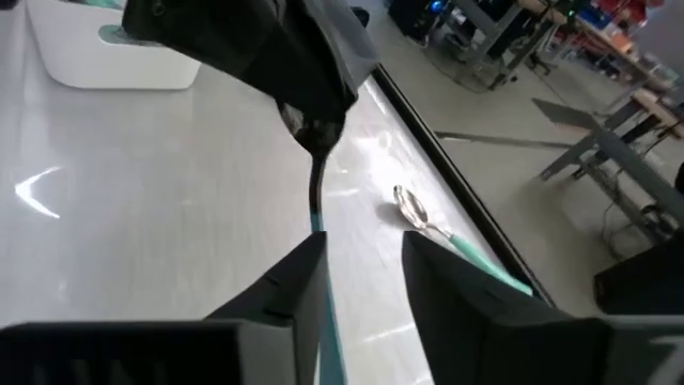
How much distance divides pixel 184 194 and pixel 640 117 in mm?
3222

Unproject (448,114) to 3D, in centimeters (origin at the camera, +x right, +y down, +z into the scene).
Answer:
(85.7, -59.9, 275.4)

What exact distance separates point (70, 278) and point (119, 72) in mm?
187

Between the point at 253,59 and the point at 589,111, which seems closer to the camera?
the point at 253,59

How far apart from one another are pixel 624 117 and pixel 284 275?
3.104 metres

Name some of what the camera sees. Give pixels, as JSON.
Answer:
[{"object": "black-and-teal spoon", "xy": [319, 193]}]

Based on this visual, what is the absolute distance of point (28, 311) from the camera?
0.641 ft

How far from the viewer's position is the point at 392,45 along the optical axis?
3.190 metres

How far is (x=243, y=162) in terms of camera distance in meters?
0.339

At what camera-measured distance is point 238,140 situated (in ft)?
1.163

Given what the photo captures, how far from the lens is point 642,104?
87.76 inches

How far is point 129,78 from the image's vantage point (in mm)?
317

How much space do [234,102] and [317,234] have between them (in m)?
0.329

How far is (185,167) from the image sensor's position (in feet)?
0.998

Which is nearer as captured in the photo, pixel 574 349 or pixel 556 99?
pixel 574 349

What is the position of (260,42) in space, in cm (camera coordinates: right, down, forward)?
(-2.8, -5.2, 12.1)

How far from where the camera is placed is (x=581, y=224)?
2.589 meters

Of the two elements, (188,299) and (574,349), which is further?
(188,299)
